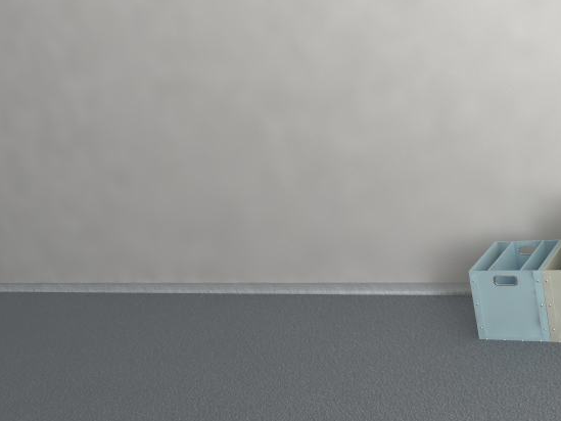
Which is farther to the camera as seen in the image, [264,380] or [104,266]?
[104,266]

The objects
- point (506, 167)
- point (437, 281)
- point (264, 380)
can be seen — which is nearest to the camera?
point (264, 380)

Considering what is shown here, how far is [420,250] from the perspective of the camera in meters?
2.88

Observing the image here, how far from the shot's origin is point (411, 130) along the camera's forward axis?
2776mm

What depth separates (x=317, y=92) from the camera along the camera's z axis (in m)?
2.89

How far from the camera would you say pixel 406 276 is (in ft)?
9.63

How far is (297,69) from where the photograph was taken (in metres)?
2.90

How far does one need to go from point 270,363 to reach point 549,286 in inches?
30.6

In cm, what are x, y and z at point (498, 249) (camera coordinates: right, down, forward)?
(61, 11, 264)

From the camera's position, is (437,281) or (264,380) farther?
(437,281)

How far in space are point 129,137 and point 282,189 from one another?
0.65m

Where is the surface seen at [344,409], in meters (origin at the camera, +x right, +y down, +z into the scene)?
(0.15, 0.48, 2.23)

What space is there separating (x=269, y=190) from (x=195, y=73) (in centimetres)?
48

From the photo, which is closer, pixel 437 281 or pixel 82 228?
pixel 437 281

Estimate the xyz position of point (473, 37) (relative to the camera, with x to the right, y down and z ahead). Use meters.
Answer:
(0.54, -0.49, 2.60)

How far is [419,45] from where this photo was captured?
269 centimetres

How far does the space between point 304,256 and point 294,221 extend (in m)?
0.13

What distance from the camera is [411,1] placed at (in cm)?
266

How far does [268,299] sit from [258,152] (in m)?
0.50

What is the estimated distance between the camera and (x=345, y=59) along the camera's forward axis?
9.21 feet

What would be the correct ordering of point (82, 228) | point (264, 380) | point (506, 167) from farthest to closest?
point (82, 228), point (506, 167), point (264, 380)

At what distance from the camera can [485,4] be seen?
256 centimetres

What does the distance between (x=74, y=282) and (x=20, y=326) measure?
15.2 inches
